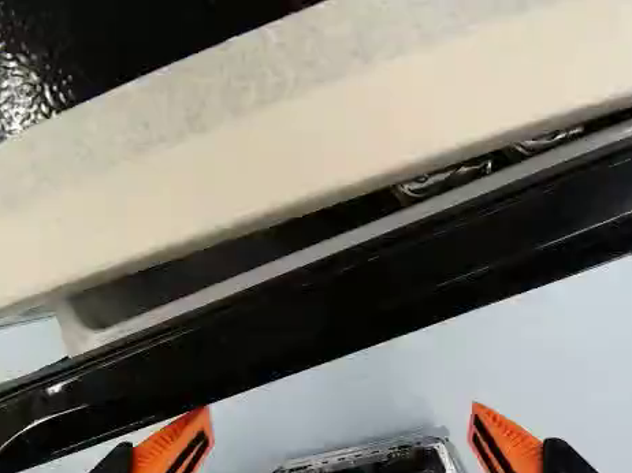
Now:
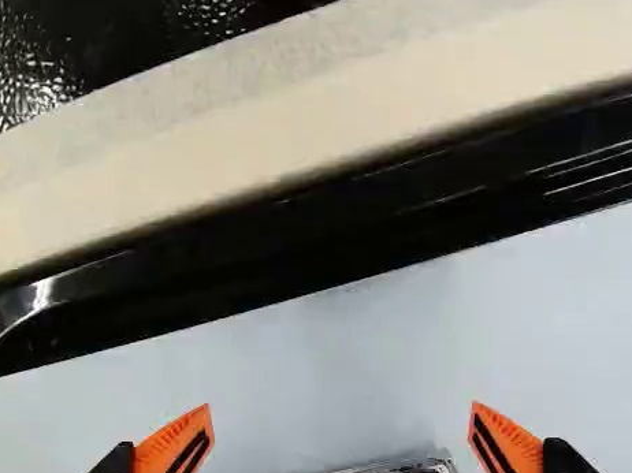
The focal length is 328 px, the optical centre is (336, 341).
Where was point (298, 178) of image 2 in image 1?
[256, 223]
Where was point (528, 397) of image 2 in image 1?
[527, 374]
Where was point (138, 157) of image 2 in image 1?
[80, 204]
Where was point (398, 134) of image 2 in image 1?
[363, 173]
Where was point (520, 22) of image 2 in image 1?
[502, 37]
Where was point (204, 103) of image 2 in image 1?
[145, 141]
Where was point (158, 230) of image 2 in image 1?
[110, 279]
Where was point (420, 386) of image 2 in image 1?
[418, 366]
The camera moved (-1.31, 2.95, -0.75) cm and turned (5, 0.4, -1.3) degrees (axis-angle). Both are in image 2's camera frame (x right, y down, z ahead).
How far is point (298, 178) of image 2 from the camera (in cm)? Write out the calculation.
Match in image 1: (256, 223)
Lens distortion: small
Corrected for the turn = (256, 223) rotated by (-5, -0.4, 1.3) degrees = (258, 253)
Parallax in y = 253 - 178 = 75 px
Pixels from centre = 253 - 341 = -88 px
Depth = (focal length · move down - pixels from centre · move ahead) / parallax = (328 · 2.95 - (-88) · (-0.75)) / 75 = (967.6 - 66) / 75 = 901.6 / 75 = 12.0 cm
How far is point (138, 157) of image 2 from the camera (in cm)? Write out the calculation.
Match in image 1: (80, 204)
Lens distortion: small
Corrected for the turn = (80, 204) rotated by (-5, -0.4, 1.3) degrees = (87, 230)
Parallax in y = 230 - 157 = 73 px
Pixels from centre = 230 - 341 = -111 px
Depth = (focal length · move down - pixels from centre · move ahead) / parallax = (328 · 2.95 - (-111) · (-0.75)) / 73 = (967.6 - 83.25) / 73 = 884.35 / 73 = 12.1 cm
